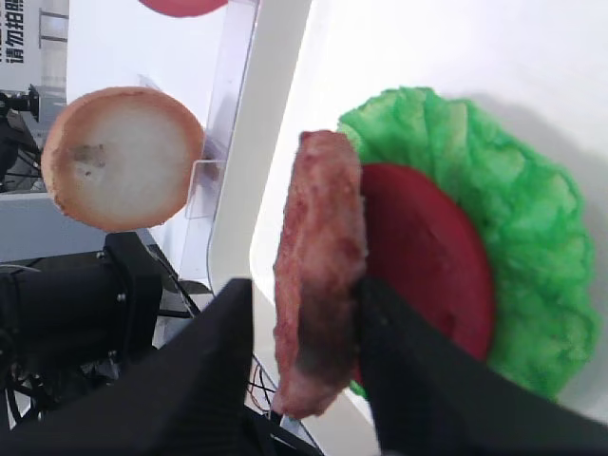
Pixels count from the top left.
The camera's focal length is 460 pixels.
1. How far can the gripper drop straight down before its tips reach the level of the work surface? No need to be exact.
about 3 in
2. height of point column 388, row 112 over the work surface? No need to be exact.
about 1 in
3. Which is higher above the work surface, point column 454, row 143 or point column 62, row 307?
point column 62, row 307
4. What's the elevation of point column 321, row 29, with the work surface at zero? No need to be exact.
about 0 in
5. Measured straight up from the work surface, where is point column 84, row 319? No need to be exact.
about 2 in
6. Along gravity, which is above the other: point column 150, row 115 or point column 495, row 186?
point column 150, row 115
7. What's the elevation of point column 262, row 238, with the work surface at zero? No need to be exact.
about 0 in
